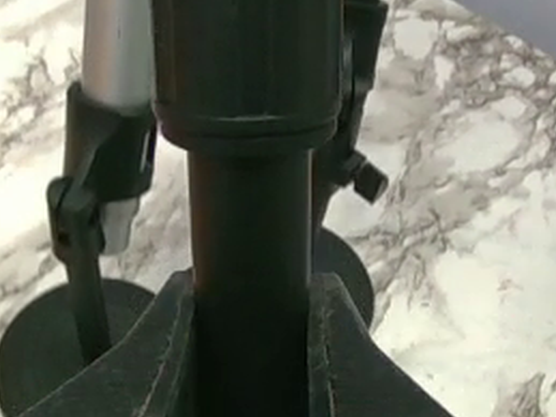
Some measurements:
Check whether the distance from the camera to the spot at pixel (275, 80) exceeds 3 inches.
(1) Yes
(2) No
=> (1)
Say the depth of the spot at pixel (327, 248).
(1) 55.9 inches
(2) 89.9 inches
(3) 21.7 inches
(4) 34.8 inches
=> (3)
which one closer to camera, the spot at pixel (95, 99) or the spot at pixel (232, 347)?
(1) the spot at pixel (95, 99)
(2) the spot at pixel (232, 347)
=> (2)
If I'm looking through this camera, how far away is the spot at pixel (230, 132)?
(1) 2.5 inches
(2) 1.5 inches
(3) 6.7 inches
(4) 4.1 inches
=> (4)
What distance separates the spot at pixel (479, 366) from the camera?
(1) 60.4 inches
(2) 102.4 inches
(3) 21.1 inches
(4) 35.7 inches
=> (3)
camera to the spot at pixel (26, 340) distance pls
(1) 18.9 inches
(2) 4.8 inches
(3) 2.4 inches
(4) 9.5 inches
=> (1)
